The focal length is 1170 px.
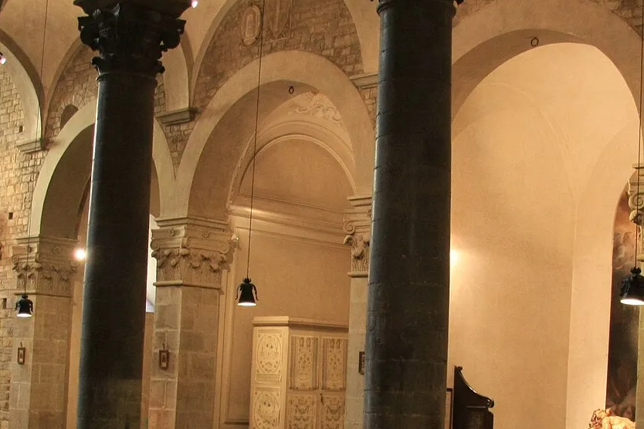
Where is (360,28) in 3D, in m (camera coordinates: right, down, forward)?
(0.43, -2.01, 12.91)

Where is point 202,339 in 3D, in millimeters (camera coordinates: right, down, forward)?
(-1518, 1603, 14833)

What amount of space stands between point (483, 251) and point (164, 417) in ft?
14.7

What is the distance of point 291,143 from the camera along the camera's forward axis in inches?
665

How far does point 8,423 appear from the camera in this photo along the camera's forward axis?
18299 millimetres

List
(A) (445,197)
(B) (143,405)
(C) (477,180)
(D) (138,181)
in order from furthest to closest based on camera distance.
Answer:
(B) (143,405), (C) (477,180), (D) (138,181), (A) (445,197)

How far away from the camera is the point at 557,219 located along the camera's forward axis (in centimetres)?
1496

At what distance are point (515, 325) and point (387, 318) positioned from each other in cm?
784

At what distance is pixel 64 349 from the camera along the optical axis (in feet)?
58.1

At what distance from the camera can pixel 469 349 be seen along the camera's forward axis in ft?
46.1

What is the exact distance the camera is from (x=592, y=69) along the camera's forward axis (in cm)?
1414

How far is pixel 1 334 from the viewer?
19.1m

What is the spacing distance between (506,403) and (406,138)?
7.90m

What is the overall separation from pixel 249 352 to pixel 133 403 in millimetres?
6857

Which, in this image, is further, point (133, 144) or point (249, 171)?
point (249, 171)

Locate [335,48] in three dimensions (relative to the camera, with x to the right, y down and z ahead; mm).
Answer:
(161, -1897, 13653)

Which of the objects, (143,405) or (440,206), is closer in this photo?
(440,206)

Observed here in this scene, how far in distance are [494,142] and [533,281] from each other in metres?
1.82

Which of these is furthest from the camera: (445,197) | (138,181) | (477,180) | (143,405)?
(143,405)

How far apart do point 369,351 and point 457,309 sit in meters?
7.24

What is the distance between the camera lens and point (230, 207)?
1590 cm

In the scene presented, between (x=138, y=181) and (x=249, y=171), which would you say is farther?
(x=249, y=171)

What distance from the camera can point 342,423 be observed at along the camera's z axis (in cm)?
1608
